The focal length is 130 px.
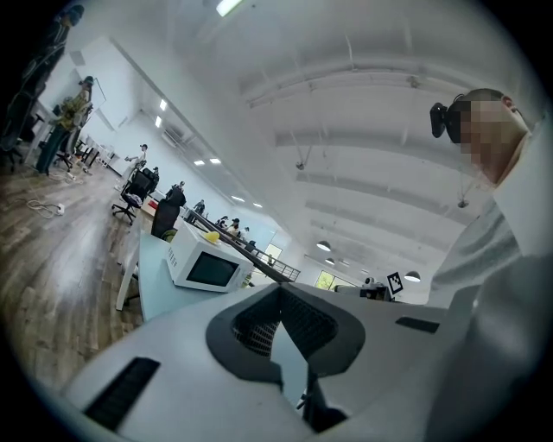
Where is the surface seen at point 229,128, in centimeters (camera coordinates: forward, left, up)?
(213.0, 90.3, 177.4)

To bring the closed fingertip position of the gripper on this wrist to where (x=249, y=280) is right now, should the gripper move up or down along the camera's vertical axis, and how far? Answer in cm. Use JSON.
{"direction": "down", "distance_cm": 37.4}

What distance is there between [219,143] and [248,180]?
1.059 m

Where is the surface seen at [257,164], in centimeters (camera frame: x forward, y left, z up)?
(299.2, 46.7, 134.9)

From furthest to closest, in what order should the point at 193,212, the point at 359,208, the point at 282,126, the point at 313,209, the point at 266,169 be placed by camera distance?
the point at 313,209 > the point at 359,208 > the point at 266,169 > the point at 282,126 > the point at 193,212

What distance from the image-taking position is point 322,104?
70.42 inches

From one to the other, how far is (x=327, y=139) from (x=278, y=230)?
467.3 centimetres

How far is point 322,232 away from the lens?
6272 millimetres

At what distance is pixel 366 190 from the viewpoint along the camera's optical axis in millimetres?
3018

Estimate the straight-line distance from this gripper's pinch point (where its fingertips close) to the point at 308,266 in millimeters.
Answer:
7114

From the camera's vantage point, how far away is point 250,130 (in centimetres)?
248.0

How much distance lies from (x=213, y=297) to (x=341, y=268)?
7257 millimetres

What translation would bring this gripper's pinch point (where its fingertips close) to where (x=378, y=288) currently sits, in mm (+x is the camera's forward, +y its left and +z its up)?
(154, -253, -123)

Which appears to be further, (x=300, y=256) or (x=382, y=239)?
(x=300, y=256)

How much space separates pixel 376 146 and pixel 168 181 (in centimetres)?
780.8

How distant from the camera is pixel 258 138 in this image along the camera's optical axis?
271.9 cm

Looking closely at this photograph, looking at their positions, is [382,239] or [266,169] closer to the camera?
[266,169]

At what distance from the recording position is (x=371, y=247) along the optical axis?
4.716 meters

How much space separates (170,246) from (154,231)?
0.471 meters

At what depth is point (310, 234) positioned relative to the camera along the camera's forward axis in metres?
6.736

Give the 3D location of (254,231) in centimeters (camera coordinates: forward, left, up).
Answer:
(630.7, 107.4, -56.2)

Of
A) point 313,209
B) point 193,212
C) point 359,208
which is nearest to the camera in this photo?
point 193,212

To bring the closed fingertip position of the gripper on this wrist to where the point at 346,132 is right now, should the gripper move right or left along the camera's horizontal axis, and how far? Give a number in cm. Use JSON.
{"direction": "right", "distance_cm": 134.2}

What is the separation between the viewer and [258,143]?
278.3 centimetres

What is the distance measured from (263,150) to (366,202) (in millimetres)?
3307

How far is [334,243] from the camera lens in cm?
649.1

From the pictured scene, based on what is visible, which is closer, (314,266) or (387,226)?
(387,226)
